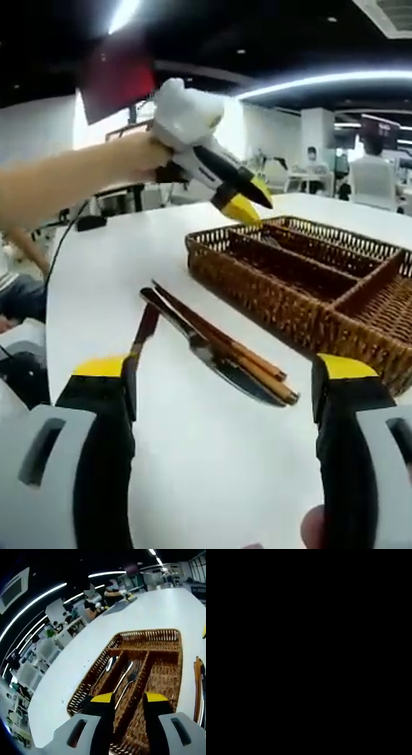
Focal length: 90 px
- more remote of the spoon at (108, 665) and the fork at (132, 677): spoon
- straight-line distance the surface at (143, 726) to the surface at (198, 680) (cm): 15.9
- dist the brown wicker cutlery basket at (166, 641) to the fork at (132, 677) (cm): 16.6
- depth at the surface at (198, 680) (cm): 10.5
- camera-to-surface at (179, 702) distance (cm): 11.5
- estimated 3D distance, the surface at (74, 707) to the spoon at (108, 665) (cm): 18.0
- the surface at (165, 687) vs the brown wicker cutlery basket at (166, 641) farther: brown wicker cutlery basket at (166, 641)
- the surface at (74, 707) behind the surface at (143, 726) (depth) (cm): 10.3
